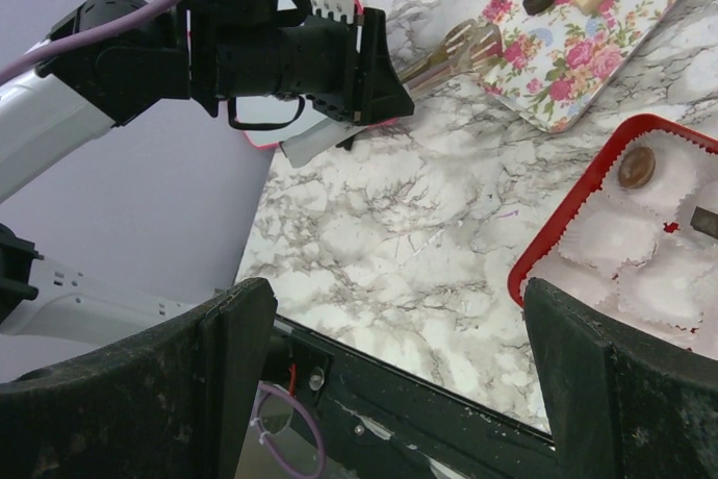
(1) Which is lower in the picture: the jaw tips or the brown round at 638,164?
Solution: The jaw tips
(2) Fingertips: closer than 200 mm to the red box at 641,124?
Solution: No
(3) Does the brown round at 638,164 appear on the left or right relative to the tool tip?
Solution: Right
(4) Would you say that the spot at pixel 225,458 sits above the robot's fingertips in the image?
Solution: No
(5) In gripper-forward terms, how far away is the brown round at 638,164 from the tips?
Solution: 205 mm
